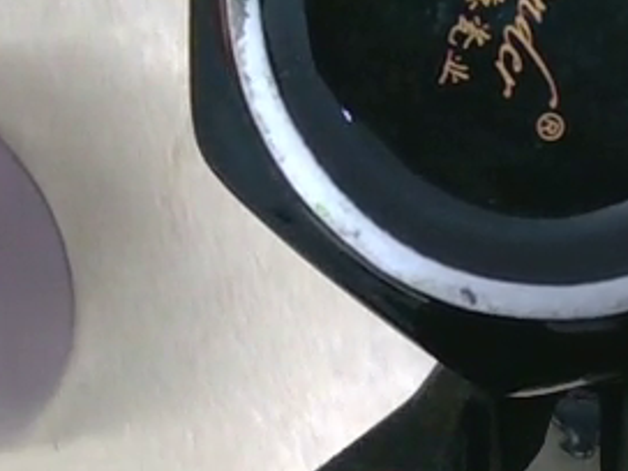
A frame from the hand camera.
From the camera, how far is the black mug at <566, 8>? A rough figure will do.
It's roughly 9 cm from the lens.
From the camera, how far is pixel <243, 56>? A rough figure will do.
It's roughly 9 cm from the lens.
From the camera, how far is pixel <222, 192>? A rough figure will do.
It's roughly 21 cm from the lens.
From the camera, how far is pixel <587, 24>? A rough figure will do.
It's roughly 9 cm from the lens.
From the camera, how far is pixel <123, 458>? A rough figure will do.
It's roughly 24 cm from the lens.
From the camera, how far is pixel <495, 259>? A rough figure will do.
It's roughly 9 cm from the lens.
